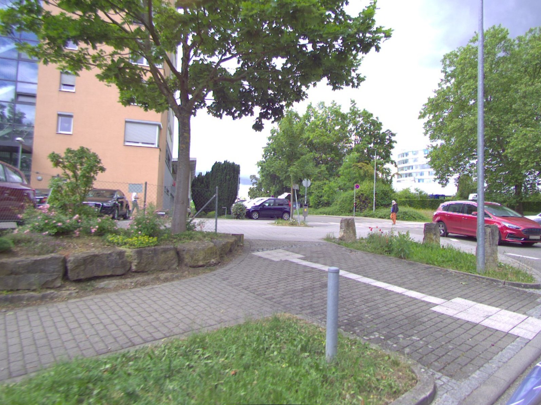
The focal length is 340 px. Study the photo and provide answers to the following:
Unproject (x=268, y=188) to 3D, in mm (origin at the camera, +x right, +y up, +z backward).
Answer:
(-308, 2589, -63425)

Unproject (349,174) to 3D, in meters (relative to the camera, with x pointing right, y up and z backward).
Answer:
(9.83, 3.35, -41.53)

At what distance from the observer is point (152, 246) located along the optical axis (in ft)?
19.3

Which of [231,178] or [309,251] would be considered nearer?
[309,251]

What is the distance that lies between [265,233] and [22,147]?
18.0 m

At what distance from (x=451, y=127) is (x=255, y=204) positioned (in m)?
22.3

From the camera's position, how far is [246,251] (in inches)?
305

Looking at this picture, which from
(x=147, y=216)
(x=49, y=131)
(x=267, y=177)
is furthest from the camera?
(x=267, y=177)

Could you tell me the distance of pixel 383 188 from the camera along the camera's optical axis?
31540 mm

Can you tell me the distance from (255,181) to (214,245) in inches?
2557

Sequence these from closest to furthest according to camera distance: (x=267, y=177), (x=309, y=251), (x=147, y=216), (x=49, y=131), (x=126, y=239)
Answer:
(x=126, y=239)
(x=147, y=216)
(x=309, y=251)
(x=49, y=131)
(x=267, y=177)

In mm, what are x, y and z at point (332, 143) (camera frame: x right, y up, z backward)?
(8919, 8248, -48073)

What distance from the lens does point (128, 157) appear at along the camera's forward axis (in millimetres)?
22958

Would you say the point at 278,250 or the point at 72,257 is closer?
the point at 72,257

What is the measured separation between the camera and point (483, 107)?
21.8 ft

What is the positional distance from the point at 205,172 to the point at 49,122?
11.8m

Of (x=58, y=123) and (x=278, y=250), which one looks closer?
(x=278, y=250)

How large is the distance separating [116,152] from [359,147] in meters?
28.4

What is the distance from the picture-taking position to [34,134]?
21.7 m

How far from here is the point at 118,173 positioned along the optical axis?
22.8 metres

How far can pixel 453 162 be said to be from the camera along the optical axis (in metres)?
34.1

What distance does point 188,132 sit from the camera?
7165mm

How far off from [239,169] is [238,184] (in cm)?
112
